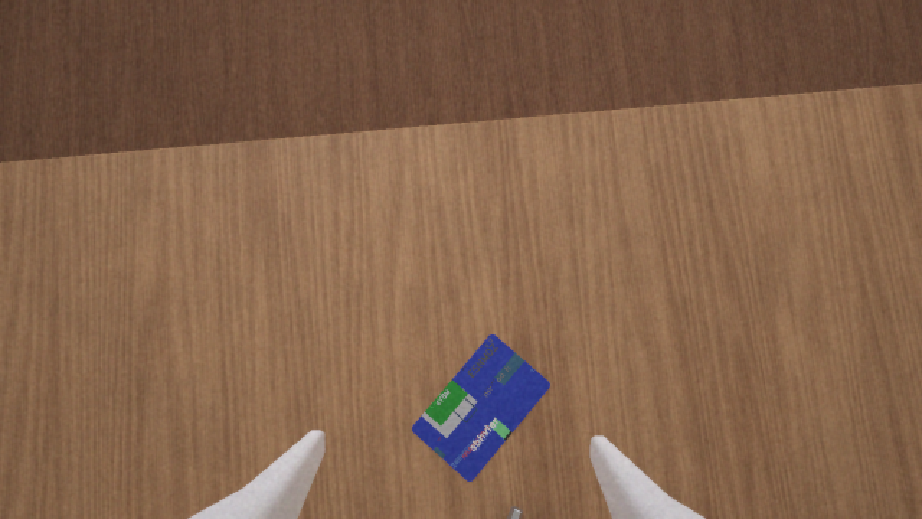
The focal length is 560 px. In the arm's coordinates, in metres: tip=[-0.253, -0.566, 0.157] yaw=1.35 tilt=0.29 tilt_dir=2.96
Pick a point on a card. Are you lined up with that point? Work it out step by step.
Card: pixel (480, 407)
Where the gripper would land: (462, 381)
Error right in the image ≈ 0.012 m
Error up in the image ≈ -0.017 m
Image right, in the arm's axes = (cos(yaw), sin(yaw)) = (cos(1.35), sin(1.35)) = (0.219, 0.976)
Image up, in the arm's axes = (-sin(yaw), cos(yaw)) = (-0.976, 0.219)
Move = error right × image right + error up × image up = 0.012 × (0.219, 0.976) + (-0.017) × (-0.976, 0.219) = (0.019, 0.008) m
Goal = tip + move = (-0.253, -0.566) + (0.019, 0.008) = (-0.234, -0.558) m
Length of the move = √(0.019² + 0.008²) = 0.021 m
Lined up (within 0.02 m)? 0.021 ≥ 0.02, so no
